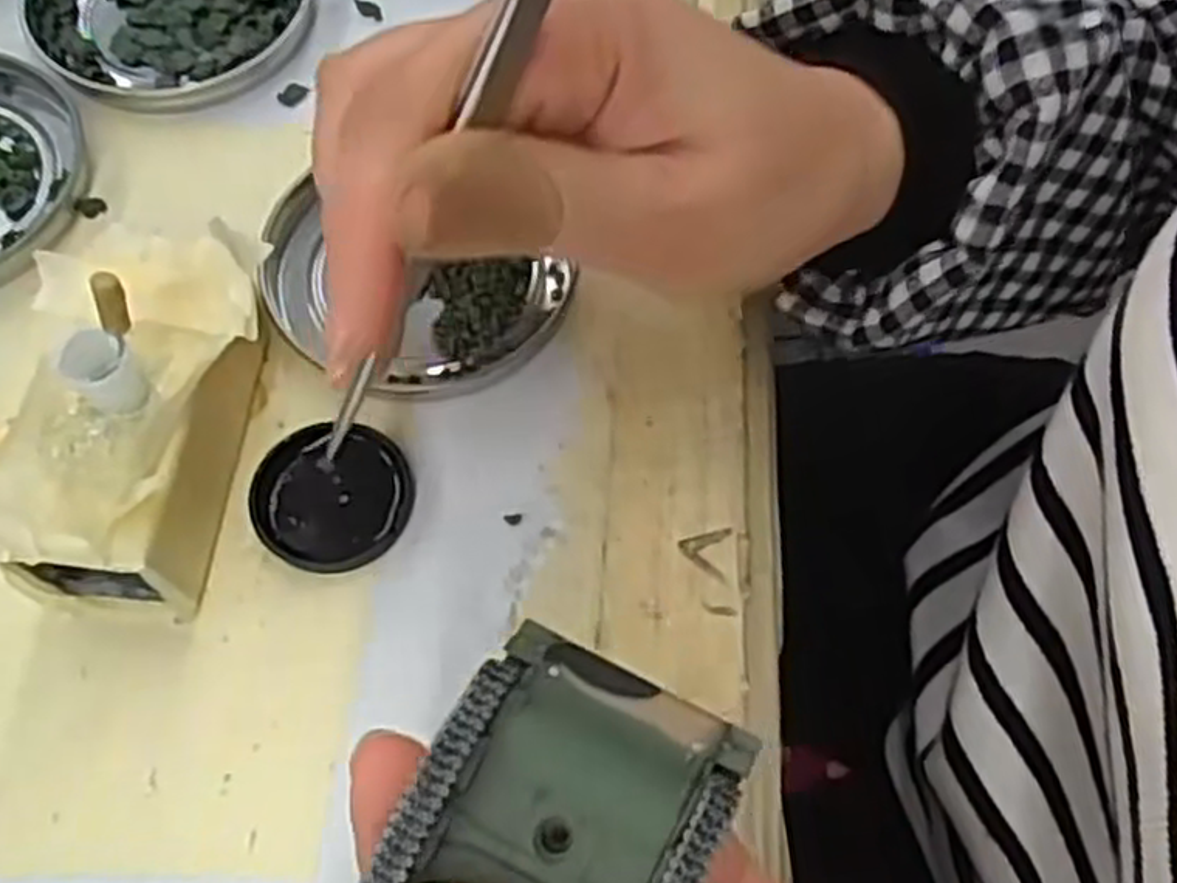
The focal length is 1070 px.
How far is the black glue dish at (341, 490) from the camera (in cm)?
25.2
